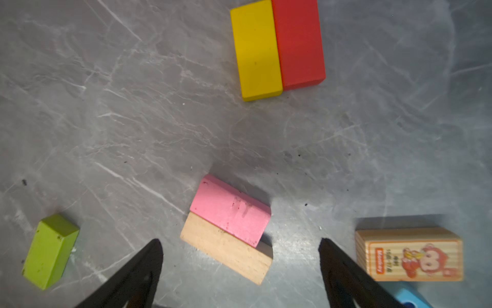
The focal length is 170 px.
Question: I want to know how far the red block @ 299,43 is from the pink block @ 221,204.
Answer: Around 4.9 in

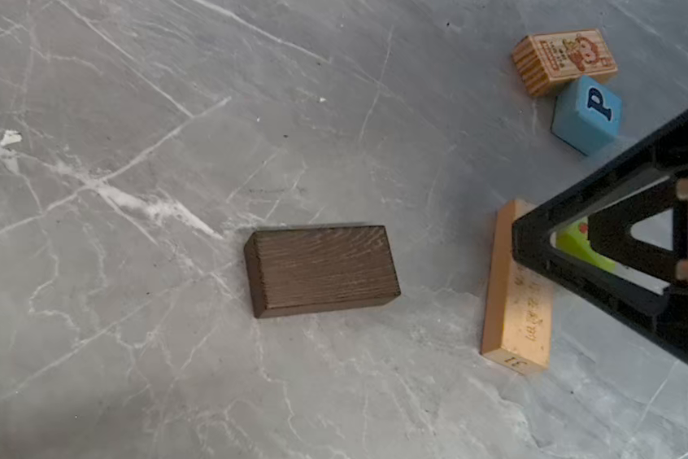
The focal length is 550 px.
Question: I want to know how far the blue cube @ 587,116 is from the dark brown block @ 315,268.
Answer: Around 7.4 in

